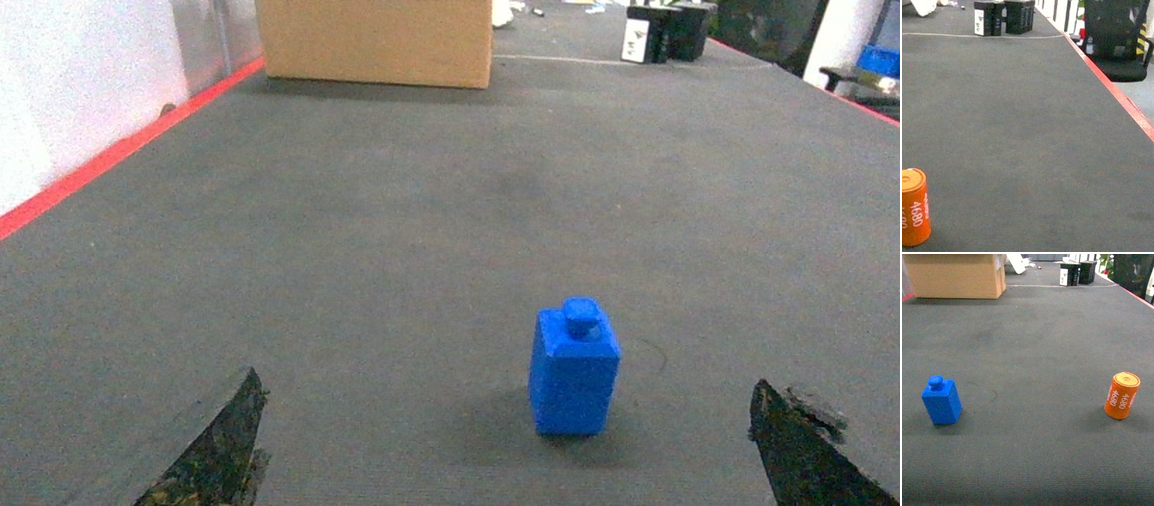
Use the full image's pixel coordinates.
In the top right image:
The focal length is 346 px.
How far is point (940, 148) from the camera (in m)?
0.607
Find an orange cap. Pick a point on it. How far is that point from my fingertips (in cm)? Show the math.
Where the fingertips would meet: pixel (1010, 241), depth ≈ 10.1 cm
Orange cap: pixel (908, 206), depth ≈ 36.5 cm
Ahead = object depth − fingertip depth = 36.5 − 10.1 = 26.4 cm
Right of the fingertips ≈ -8.4 cm
Down from the fingertips ≈ 2.4 cm
Distance = √(ahead² + right² + down²) = √(26.4² + (-8.4)² + 2.4²) = 27.8 cm
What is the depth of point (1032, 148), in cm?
61.6
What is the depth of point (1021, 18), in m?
1.498
